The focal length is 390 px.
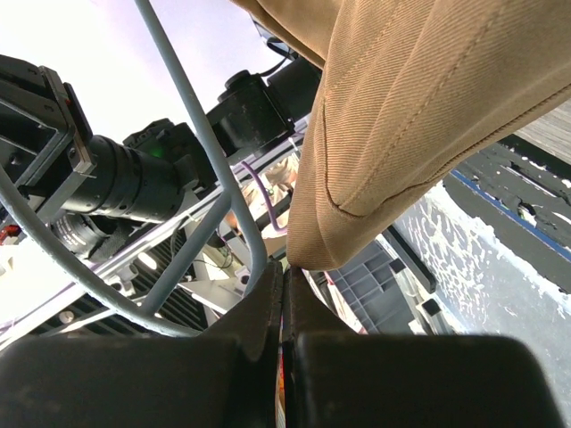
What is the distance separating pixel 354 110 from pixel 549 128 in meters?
0.123

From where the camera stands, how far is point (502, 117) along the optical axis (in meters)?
0.104

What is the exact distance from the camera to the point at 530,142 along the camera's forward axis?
20.0cm

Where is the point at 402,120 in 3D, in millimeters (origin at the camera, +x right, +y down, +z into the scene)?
(32, -25, 103)

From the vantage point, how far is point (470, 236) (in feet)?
1.160

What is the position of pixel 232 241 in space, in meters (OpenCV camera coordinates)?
(-0.127, 0.066, 0.927)

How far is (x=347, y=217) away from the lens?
0.400ft

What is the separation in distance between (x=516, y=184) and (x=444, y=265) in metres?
0.283

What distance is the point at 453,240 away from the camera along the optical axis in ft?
1.318

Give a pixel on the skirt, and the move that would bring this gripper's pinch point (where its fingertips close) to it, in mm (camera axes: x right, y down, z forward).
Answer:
[433, 108], offset (39, -47, -51)

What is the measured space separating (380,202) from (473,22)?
0.053 m

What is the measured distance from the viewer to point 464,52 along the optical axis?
3.53 inches

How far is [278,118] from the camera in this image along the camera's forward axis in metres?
0.452

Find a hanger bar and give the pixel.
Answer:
(202, 127)

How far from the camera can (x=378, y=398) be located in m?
0.030

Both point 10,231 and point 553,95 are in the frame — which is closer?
point 553,95

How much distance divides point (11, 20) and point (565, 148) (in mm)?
714

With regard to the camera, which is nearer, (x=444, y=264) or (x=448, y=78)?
(x=448, y=78)

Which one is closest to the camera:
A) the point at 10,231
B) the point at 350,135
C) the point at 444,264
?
the point at 350,135
